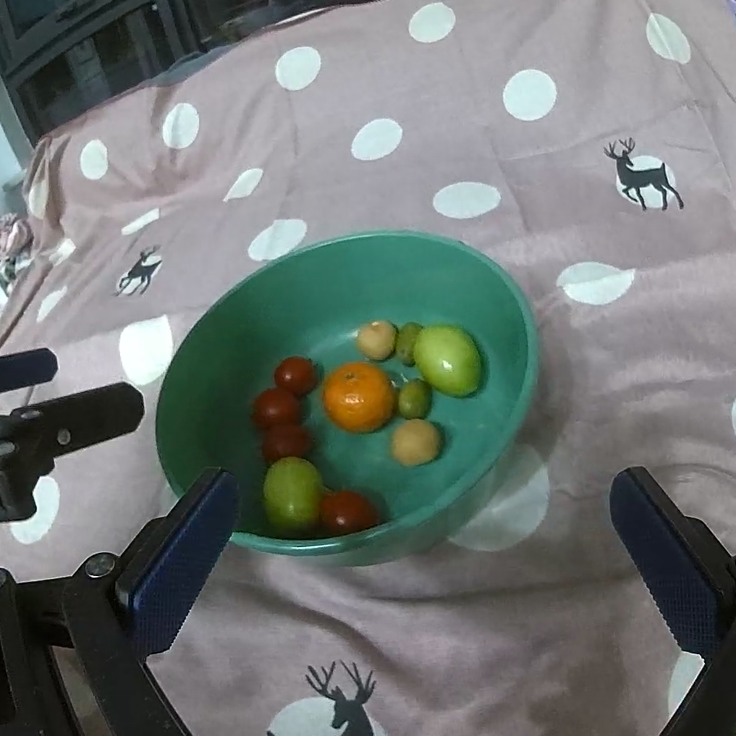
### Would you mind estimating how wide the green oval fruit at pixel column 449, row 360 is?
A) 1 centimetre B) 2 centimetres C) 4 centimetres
C

